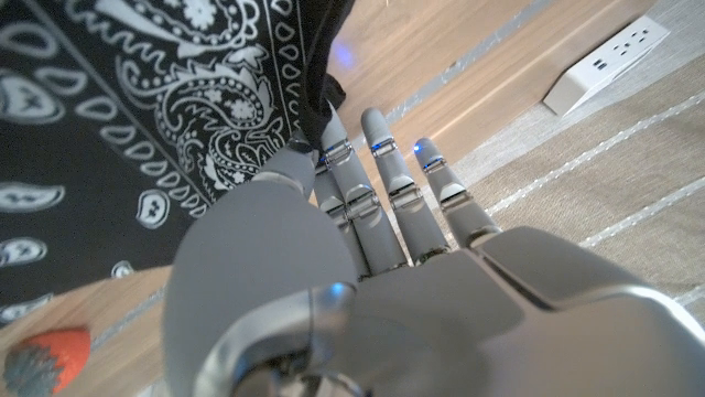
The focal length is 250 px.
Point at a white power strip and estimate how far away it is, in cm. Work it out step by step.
Position in the image: (611, 55)
Edge pixels: (594, 51), (614, 78)
Span in pixels = sqrt((614 - 594)^2 + (78 - 51)^2) = 34 px
Physical span: about 5.0 cm
Depth = focal length * physical span / span in pixels = 250 * 5.0 / 34 = 36.8 cm
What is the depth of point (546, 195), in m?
0.405
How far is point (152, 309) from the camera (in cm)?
25.9
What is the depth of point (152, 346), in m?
0.344
